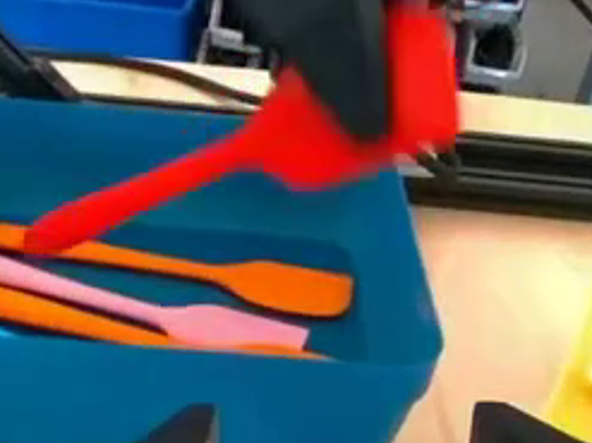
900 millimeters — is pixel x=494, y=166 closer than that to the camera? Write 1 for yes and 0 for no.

1

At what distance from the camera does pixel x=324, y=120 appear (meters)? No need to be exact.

0.21 meters

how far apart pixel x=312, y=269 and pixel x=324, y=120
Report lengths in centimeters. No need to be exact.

22 centimeters

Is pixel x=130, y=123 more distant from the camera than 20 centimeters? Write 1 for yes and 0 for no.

1

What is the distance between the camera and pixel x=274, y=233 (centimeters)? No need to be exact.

45 centimeters

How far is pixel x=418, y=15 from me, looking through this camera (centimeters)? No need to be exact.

20 centimeters

